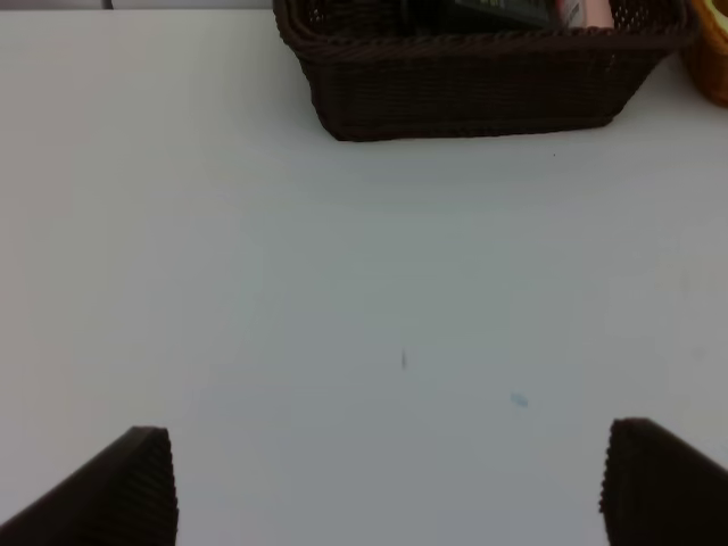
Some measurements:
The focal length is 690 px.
depth gap the spot at pixel (230,125) vs the spot at pixel (290,406):
13.2 centimetres
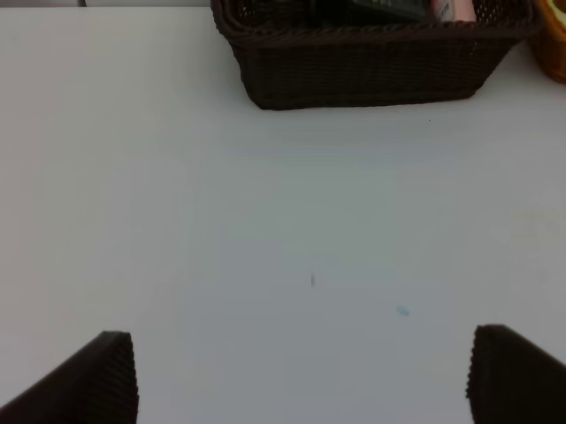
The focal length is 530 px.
depth gap the spot at pixel (256,189) vs the spot at pixel (178,290):
6.3 centimetres
